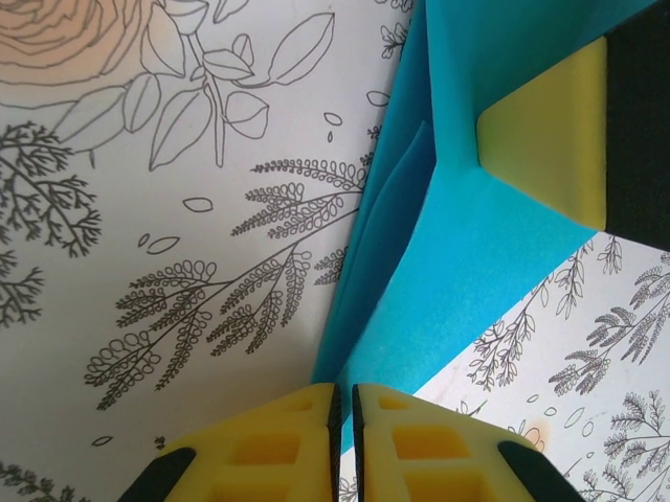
**Question:** What is the distance between pixel (x=558, y=284) and the paper at (x=461, y=251), measured point to point?
[A] 0.02 meters [B] 0.20 meters [C] 0.10 meters [D] 0.05 meters
**Answer:** D

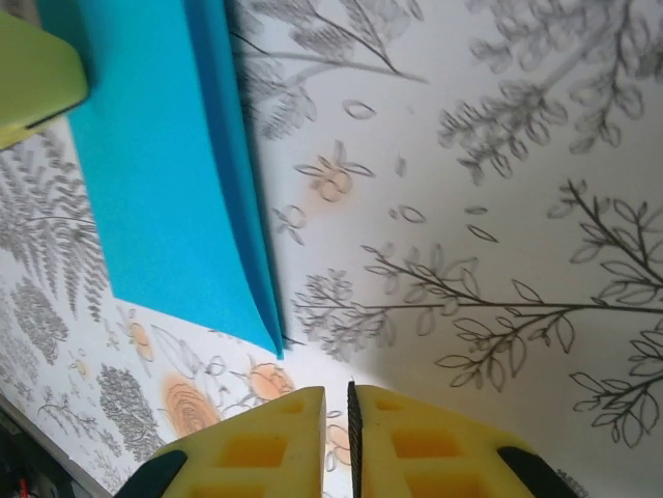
**Question:** What is the distance between pixel (x=149, y=404) and the paper at (x=166, y=176), measured point to point?
[A] 0.11 meters [B] 0.07 meters
**Answer:** A

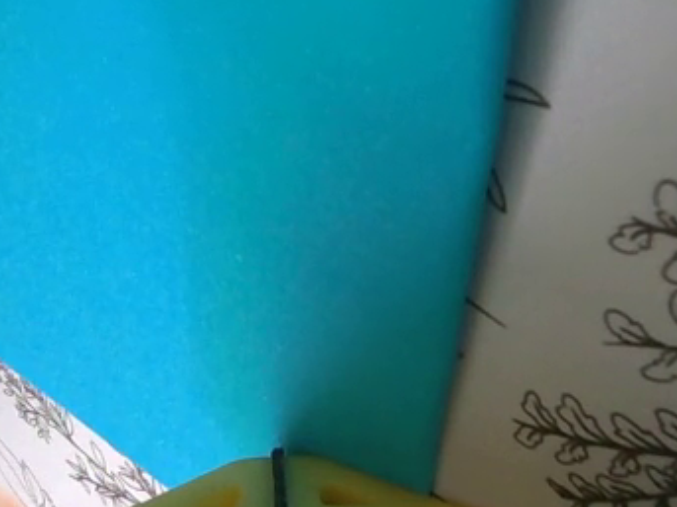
**Question:** What is the distance between pixel (x=289, y=56) and pixel (x=289, y=448), measured point to point?
[A] 0.05 meters [B] 0.02 meters [C] 0.01 meters
**Answer:** A

